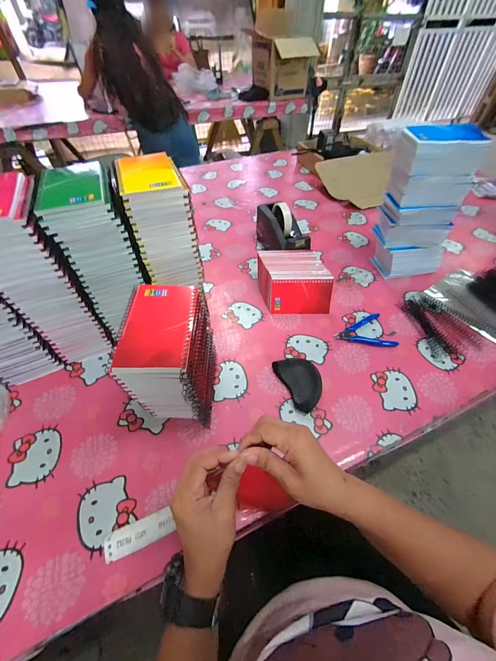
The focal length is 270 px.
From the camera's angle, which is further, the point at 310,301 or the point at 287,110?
the point at 287,110

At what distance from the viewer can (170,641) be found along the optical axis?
243 mm

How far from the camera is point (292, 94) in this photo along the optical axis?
1.852 metres

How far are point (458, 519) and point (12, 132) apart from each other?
2.899 metres

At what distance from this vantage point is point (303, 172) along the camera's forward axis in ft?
3.586

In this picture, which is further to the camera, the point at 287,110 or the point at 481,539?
the point at 287,110

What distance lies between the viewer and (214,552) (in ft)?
0.830

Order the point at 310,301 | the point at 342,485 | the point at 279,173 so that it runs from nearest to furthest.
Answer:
the point at 342,485 < the point at 310,301 < the point at 279,173

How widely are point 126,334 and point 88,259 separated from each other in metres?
0.158

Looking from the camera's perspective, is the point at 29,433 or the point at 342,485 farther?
the point at 29,433

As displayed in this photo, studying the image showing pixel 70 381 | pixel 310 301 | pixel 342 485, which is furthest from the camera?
pixel 310 301

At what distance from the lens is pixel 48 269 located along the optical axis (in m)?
0.384

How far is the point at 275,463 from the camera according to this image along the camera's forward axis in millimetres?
274

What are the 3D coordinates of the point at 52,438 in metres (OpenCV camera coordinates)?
(-0.317, 0.174, 0.441)

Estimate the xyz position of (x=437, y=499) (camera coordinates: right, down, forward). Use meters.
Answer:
(0.796, 0.708, 1.143)

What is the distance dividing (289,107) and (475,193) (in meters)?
1.493

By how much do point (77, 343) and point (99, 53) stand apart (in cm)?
185.5

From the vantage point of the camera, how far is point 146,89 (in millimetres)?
1538

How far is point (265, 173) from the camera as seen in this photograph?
3.582 feet

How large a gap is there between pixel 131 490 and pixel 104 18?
2131mm

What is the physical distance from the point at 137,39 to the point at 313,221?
150.1 cm

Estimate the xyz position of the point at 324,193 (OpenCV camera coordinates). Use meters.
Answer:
(0.274, -0.490, 0.972)

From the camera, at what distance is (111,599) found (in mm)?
327
